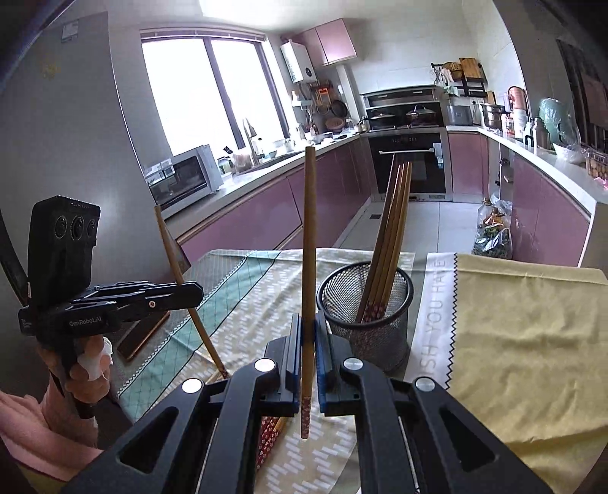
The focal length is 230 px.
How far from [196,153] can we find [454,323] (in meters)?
1.117

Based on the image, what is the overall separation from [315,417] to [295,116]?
253.4cm

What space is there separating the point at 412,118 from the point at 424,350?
2.388 m

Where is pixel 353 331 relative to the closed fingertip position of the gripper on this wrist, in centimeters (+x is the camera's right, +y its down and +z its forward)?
(3.8, 1.8, 5.0)

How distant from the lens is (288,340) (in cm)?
9.8

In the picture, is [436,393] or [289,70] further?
[289,70]

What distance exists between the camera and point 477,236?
1.067 metres

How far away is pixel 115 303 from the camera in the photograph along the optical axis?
11.2cm

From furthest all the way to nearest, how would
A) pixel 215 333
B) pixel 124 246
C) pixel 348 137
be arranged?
pixel 348 137 → pixel 124 246 → pixel 215 333

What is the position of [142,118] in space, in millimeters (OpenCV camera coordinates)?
(-956, -850, 917)

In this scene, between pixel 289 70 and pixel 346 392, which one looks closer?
pixel 346 392

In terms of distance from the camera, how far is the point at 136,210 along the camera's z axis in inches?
20.92

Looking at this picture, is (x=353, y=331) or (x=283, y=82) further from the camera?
(x=283, y=82)

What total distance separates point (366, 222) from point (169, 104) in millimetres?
1938

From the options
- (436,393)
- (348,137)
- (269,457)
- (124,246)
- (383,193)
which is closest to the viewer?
(436,393)

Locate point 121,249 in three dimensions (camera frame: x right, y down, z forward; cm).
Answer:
(-51.6, -3.8, 50.5)

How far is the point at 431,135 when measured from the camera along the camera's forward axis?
172.3cm

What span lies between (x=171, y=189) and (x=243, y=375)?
104.8 cm

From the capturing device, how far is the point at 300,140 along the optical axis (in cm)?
215.5

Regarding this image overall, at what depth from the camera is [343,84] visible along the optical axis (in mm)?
2171

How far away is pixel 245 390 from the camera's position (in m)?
0.065

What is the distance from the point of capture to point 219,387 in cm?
7.2

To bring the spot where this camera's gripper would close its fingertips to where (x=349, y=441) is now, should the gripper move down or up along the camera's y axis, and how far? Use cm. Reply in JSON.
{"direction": "down", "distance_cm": 13.1}

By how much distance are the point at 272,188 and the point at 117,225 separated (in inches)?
31.23

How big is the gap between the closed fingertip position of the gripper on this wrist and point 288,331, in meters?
0.197

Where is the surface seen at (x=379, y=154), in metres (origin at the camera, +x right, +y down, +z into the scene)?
(0.747, -1.111, 2.112)

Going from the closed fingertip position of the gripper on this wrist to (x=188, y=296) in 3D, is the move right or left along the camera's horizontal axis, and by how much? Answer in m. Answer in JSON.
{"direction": "left", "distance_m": 0.088}
